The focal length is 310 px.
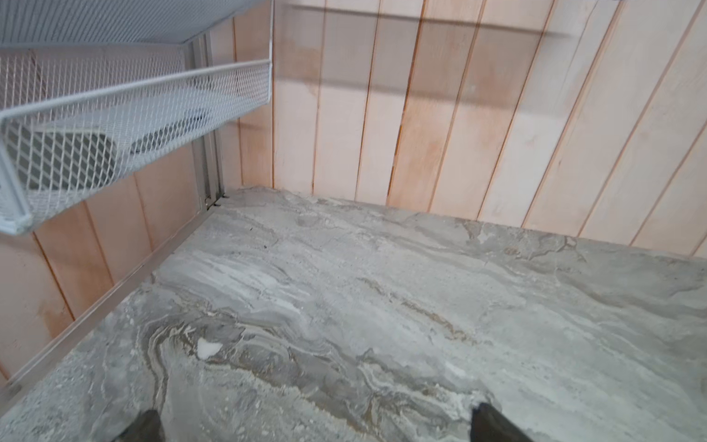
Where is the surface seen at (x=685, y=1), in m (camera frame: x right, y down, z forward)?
(0.340, -0.211, 0.383)

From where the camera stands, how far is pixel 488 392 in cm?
24.4

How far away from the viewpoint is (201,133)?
265 millimetres

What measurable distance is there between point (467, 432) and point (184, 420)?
19.0 cm

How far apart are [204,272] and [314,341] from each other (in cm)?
14.1

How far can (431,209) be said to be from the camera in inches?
19.61

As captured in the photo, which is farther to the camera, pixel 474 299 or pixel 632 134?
pixel 632 134

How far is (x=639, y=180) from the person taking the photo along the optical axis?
0.451 meters

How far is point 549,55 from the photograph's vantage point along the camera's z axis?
412 mm

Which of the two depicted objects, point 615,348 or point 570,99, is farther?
point 570,99

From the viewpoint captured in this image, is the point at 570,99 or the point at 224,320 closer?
the point at 224,320

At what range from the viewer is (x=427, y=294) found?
331 millimetres

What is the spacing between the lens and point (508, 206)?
18.98 inches

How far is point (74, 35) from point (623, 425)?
1.627 ft

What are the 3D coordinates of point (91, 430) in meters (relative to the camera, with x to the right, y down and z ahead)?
(-0.167, 0.125, 0.173)

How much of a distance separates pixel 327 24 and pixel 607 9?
31.2 cm

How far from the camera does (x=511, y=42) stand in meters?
0.411

